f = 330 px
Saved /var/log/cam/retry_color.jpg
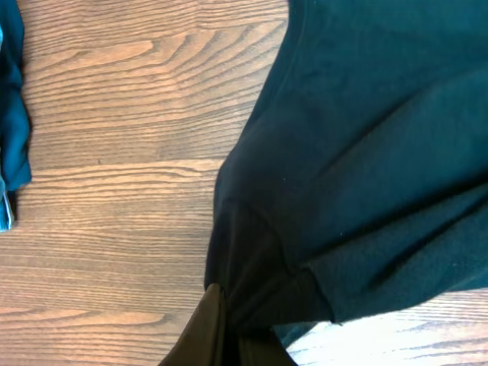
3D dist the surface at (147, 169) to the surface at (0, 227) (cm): 17.8
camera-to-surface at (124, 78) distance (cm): 33.5
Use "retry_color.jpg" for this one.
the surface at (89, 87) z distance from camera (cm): 34.2
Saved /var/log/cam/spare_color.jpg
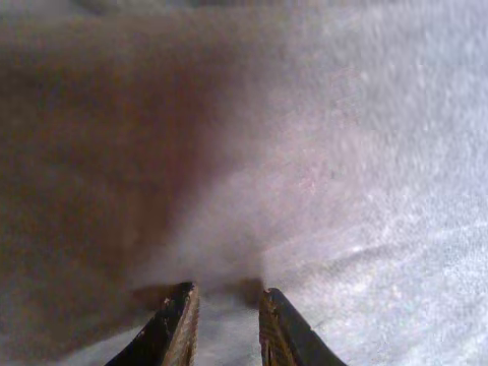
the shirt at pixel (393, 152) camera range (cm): 10.5
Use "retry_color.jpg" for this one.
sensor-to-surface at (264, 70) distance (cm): 31.1
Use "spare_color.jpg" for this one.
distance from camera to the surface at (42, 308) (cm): 8.7
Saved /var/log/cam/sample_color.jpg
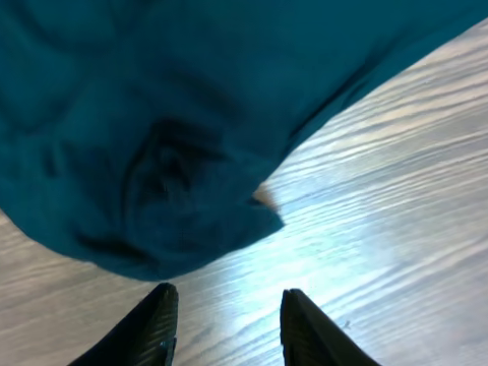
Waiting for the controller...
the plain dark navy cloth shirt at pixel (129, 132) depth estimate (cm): 22.1
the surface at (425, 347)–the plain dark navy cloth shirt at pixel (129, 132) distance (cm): 33.3
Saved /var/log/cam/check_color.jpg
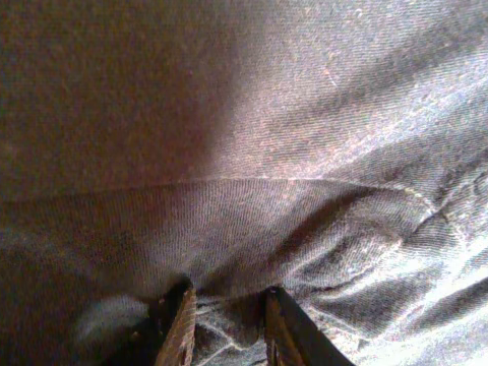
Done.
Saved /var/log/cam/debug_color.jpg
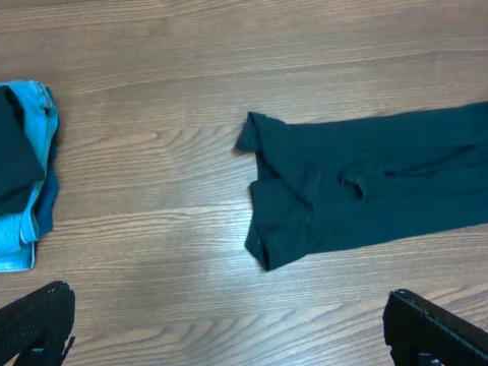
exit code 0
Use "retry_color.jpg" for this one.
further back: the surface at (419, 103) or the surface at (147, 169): surface at (147, 169)
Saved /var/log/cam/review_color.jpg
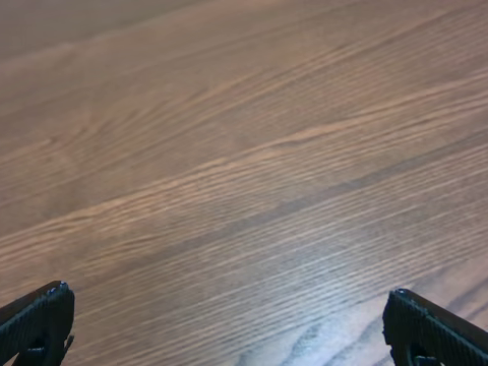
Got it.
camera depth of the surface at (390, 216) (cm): 24.9
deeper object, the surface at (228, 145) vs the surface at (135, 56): surface at (135, 56)
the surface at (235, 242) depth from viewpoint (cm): 25.0
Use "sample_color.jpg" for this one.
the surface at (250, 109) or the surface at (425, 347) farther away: surface at (425, 347)
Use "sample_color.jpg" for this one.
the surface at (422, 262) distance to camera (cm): 28.7
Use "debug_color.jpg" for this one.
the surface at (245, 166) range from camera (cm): 50.8
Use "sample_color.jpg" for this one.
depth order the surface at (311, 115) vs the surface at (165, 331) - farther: surface at (311, 115)
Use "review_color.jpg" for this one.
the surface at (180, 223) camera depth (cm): 26.7
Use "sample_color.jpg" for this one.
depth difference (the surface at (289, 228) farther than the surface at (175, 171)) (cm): 4.7
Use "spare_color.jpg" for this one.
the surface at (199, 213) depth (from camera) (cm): 9.3
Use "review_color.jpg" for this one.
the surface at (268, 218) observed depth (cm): 26.0
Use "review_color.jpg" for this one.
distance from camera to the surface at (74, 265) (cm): 25.2
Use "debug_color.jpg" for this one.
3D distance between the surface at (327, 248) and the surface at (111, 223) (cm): 31.6
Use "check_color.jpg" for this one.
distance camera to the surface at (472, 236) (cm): 8.6
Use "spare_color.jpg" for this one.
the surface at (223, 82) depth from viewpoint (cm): 8.8
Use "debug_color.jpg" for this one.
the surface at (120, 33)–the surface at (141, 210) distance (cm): 30.5
